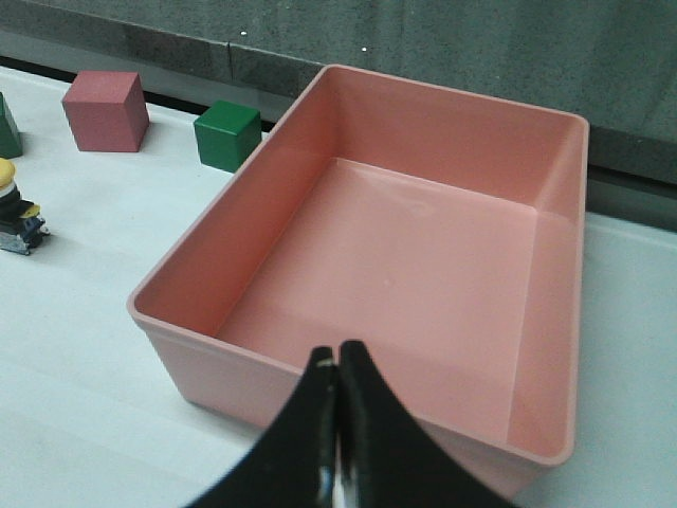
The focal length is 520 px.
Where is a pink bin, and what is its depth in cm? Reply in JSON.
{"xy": [403, 217], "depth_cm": 49.5}
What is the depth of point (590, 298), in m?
0.44
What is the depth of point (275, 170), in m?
0.42
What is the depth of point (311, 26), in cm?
56.4
